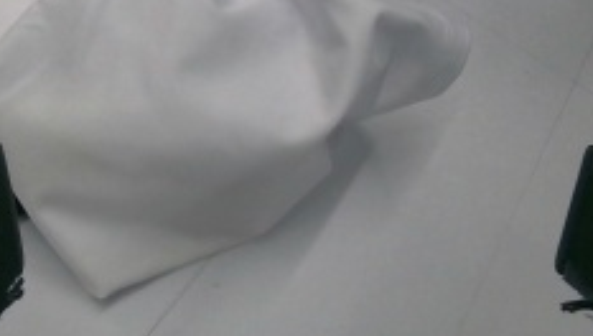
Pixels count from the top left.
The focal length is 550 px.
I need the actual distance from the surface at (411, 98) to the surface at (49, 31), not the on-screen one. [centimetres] 12.9 centimetres
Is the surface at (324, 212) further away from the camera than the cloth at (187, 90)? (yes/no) yes
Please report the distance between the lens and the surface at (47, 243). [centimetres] 18.7 centimetres
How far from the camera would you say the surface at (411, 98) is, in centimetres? 21.5 centimetres
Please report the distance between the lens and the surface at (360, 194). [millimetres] 234 millimetres
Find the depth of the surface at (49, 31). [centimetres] 17.2 centimetres
